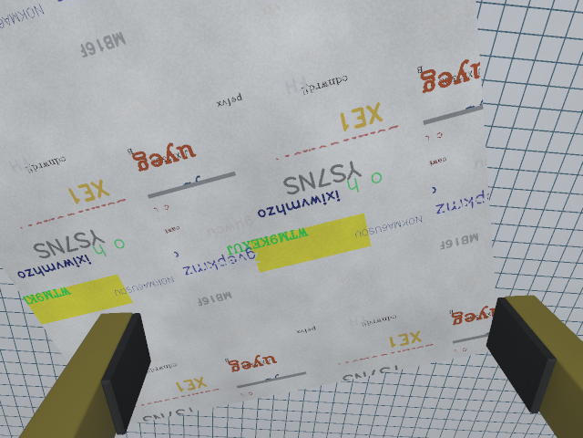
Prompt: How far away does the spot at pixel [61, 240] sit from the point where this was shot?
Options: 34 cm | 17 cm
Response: 17 cm

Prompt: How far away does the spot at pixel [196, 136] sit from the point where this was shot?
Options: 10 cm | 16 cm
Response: 16 cm

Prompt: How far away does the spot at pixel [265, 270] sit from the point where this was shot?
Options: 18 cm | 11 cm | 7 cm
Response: 18 cm

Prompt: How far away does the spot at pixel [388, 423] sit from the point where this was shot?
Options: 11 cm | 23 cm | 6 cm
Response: 23 cm

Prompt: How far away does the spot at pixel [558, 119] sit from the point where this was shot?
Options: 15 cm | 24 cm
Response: 15 cm

